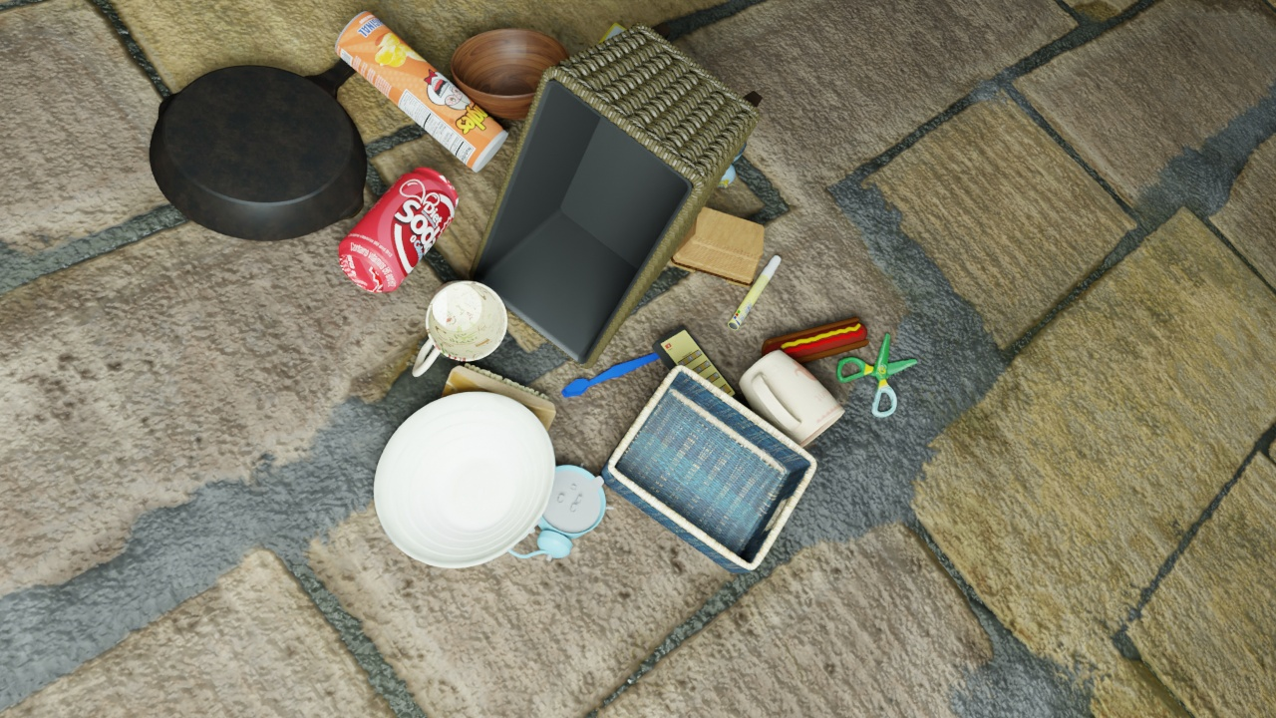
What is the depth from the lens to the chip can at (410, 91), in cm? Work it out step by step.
Edges: (344, 26), (494, 154)
Actual span parallel to the image plane ≈ 23.4 cm
Apparent span = √((494 - 344)² + (154 - 26)²) = 197 px
Focal length ≈ 910 px
Distance = focal length · actual span / apparent span = 910 · 23.4 / 197 = 108.1 cm
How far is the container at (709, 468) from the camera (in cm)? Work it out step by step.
Edges: (636, 418), (786, 523)
Actual span parallel to the image plane ≈ 19.4 cm
Apparent span = √((786 - 636)² + (523 - 418)²) = 183 px
Distance = focal length · actual span / apparent span = 910 · 19.4 / 183 = 96.5 cm
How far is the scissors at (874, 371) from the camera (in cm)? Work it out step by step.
Edges: (841, 359), (894, 411)
Actual span parallel to the image plane ≈ 9.5 cm
Apparent span = √((894 - 841)² + (411 - 359)²) = 74 px
Distance = focal length · actual span / apparent span = 910 · 9.5 / 74 = 116.8 cm
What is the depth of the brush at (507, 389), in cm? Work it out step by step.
Edges: (447, 377), (555, 412)
Actual span parallel to the image plane ≈ 12.0 cm
Apparent span = √((555 - 447)² + (412 - 377)²) = 114 px
Distance = focal length · actual span / apparent span = 910 · 12.0 / 114 = 95.8 cm
